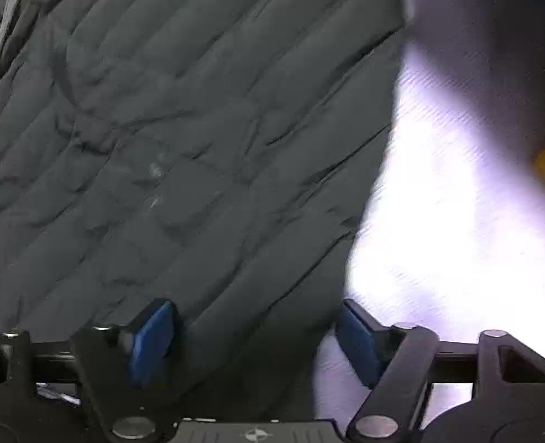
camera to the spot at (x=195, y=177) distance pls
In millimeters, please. 141 millimeters
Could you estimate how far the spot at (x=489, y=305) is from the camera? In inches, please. 5 inches
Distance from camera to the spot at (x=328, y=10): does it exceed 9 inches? no
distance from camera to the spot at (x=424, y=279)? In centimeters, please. 14 centimeters
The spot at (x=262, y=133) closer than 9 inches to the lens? yes
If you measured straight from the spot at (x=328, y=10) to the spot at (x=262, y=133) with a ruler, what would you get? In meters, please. 0.05 meters
